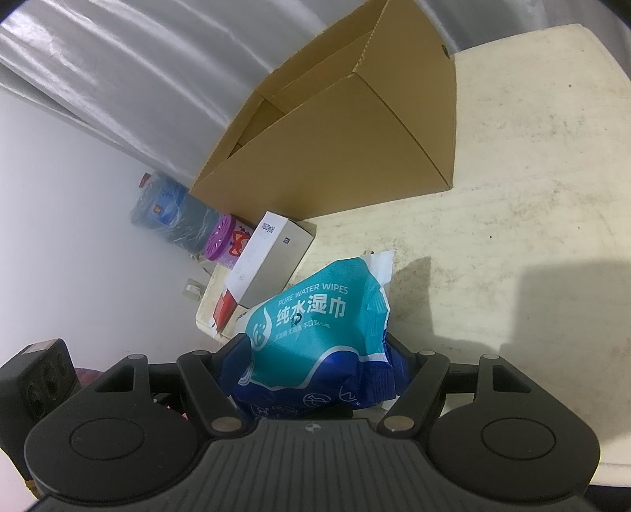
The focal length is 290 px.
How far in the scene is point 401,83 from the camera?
0.499ft

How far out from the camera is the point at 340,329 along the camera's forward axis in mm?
121

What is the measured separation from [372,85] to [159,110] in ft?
2.322

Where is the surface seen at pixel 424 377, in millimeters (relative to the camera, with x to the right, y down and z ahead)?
(31, 32, 75)

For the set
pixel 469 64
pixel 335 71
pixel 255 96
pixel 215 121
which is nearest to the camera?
pixel 469 64

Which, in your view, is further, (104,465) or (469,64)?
(469,64)

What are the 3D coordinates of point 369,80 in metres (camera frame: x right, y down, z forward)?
(0.029, -0.098, 0.131)

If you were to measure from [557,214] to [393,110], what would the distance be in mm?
116

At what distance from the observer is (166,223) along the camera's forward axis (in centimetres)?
105.6

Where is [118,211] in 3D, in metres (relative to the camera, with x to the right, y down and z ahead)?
(-0.802, -0.221, 0.988)

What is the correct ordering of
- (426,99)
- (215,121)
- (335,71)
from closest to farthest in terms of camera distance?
(426,99), (335,71), (215,121)

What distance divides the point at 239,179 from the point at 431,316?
0.211 metres

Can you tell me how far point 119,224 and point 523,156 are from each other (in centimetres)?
127.4

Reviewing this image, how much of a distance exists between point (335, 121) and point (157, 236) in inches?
47.03

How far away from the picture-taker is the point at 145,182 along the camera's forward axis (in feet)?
3.291

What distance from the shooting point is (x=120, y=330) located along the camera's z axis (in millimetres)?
1057

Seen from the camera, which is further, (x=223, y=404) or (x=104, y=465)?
(x=223, y=404)

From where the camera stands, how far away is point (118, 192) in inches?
38.11

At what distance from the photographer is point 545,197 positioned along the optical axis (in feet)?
0.452

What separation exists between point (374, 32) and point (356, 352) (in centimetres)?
18.7

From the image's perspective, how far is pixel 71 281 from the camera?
2.912 ft

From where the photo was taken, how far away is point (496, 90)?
191mm

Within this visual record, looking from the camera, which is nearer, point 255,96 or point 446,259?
point 446,259
